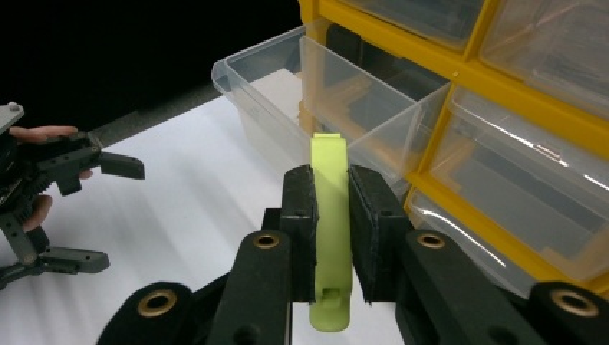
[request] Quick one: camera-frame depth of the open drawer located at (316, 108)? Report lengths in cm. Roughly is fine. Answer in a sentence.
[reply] The z-distance from the camera to the open drawer located at (316, 108) is 29 centimeters.
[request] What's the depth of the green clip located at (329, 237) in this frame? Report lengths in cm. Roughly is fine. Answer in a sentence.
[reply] Measured from the camera, the green clip located at (329, 237) is 9 centimeters away.
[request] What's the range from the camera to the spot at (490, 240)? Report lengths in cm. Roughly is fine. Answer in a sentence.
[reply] From the viewpoint of this photo, the spot at (490, 240) is 21 centimeters away.
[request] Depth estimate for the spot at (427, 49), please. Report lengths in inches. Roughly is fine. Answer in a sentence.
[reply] Measured from the camera, the spot at (427, 49) is 7 inches away.
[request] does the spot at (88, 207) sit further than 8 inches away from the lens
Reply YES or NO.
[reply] YES.
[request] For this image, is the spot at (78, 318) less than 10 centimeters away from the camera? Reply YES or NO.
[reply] NO.
